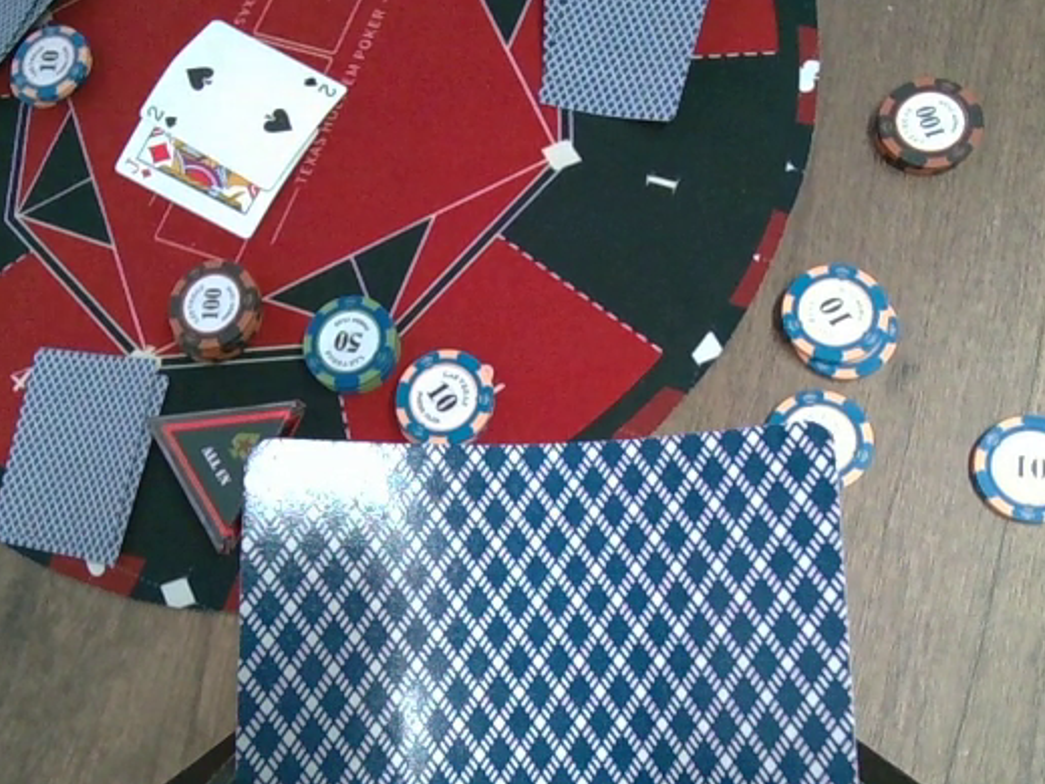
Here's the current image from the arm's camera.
Question: To list the face-up card located at 232,97 ahead of the blue-diamond-backed card located at 546,678 when naming things across the image from one edge to the other, which edge, right or left, do you begin at?
Answer: left

Question: Which direction, left or right from the camera's perspective, does the face-up card located at 232,97 travel if someone pushes it directly away from the blue-diamond-backed card located at 546,678?
Answer: left

Question: Rebuilding this photo as paper cutout layers, should the face-up card located at 232,97 be placed in front of the blue-diamond-backed card located at 546,678?
Answer: no

Question: Rejecting the object shown higher in the frame, which of the face-up card located at 232,97 or the blue-diamond-backed card located at 546,678 would be chosen?
Answer: the blue-diamond-backed card

